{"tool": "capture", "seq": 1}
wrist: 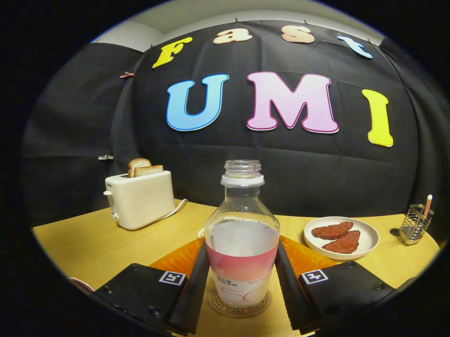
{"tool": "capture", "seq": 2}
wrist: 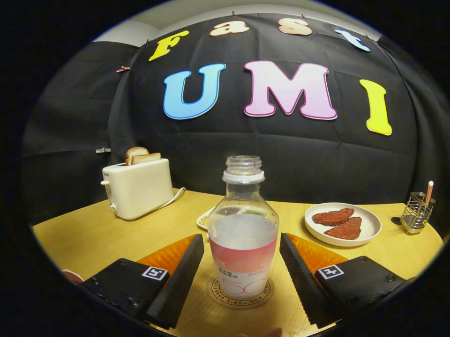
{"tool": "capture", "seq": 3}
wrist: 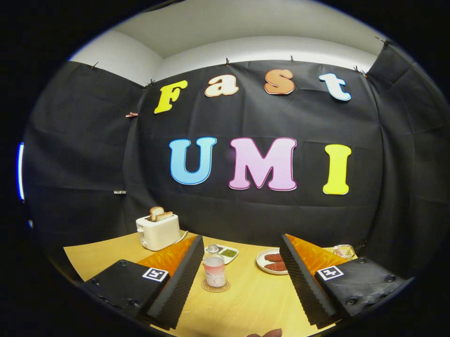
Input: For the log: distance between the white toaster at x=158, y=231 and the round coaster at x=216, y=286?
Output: 37.1 cm.
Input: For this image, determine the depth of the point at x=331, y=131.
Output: 64.8 cm.
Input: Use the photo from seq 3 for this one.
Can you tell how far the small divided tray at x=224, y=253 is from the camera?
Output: 57.3 cm.
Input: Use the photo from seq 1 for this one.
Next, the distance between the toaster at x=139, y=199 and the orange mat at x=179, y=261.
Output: 34.5 cm.
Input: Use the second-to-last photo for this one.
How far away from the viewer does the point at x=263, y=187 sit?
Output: 53.4 cm.
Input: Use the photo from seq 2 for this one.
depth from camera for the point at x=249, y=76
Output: 48.9 cm.
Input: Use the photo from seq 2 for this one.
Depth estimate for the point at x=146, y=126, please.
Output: 70.2 cm.
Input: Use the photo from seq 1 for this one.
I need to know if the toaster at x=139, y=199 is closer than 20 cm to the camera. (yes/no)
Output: No.
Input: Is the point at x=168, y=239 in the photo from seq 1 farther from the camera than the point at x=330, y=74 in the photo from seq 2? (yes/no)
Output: No.
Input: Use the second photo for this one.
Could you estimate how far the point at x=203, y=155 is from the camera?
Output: 59.8 cm.
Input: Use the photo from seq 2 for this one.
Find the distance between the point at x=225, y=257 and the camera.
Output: 10.5 cm.
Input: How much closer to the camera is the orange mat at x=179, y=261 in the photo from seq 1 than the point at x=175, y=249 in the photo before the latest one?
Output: 2.1 cm.
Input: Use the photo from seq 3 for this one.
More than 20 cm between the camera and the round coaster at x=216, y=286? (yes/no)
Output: Yes.
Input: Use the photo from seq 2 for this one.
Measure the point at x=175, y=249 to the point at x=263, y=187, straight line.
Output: 46.2 cm.
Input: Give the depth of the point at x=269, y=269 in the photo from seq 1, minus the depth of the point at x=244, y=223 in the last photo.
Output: -64.1 cm.
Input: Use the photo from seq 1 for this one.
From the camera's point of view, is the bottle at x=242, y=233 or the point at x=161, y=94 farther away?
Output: The point at x=161, y=94.
